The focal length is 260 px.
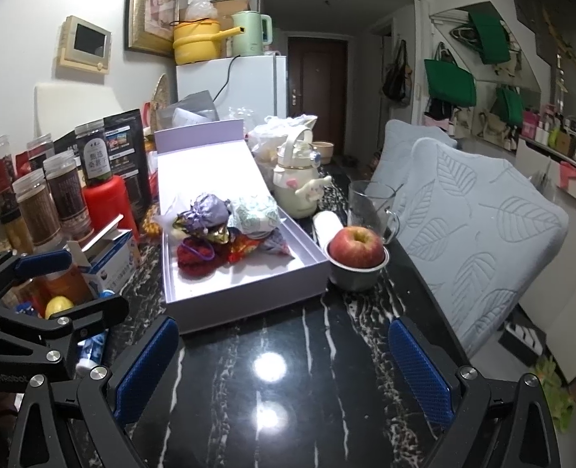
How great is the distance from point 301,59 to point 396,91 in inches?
82.02

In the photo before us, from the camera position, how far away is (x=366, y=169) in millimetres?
2703

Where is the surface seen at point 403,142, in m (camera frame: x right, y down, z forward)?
(0.465, -0.371, 0.911)

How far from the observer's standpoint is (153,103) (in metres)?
0.634

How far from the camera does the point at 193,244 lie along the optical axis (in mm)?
394

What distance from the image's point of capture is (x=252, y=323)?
321 mm

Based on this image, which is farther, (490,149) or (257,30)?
(490,149)

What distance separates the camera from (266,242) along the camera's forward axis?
1.348ft

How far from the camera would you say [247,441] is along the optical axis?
0.185 meters

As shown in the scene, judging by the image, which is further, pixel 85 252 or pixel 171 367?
pixel 85 252

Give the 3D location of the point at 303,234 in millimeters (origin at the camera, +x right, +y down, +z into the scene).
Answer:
(25, 0, 410)

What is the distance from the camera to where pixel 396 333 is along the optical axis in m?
0.103

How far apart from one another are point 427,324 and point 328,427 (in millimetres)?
201

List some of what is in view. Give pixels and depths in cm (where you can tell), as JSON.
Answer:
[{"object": "white kettle", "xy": [298, 174], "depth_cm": 50.5}, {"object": "small metal bowl", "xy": [356, 278], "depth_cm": 34.0}, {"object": "apple", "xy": [356, 247], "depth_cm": 33.3}, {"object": "glass mug", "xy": [368, 207]}]

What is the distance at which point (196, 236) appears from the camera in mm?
398

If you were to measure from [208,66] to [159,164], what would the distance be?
728 mm

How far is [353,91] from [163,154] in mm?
3689

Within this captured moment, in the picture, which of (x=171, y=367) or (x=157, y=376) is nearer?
(x=157, y=376)
